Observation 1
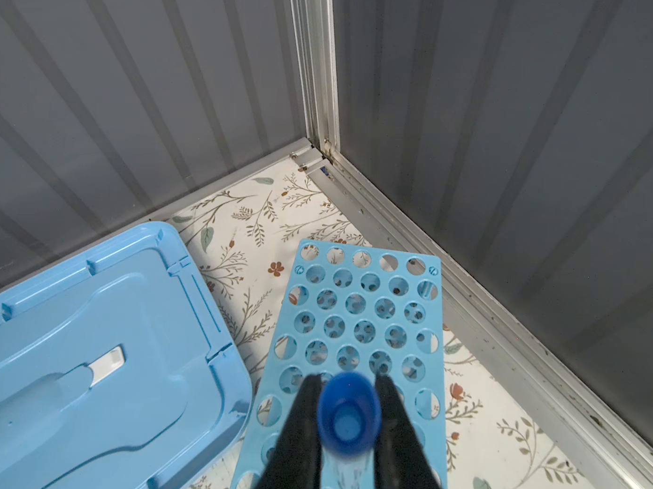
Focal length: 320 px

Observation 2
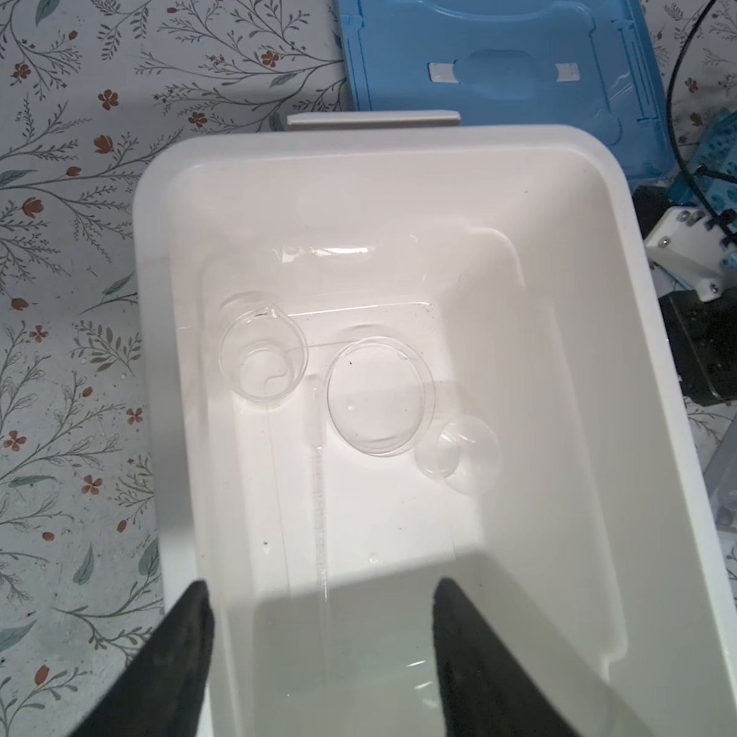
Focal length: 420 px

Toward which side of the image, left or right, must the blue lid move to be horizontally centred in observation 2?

Left

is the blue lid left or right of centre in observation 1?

Left

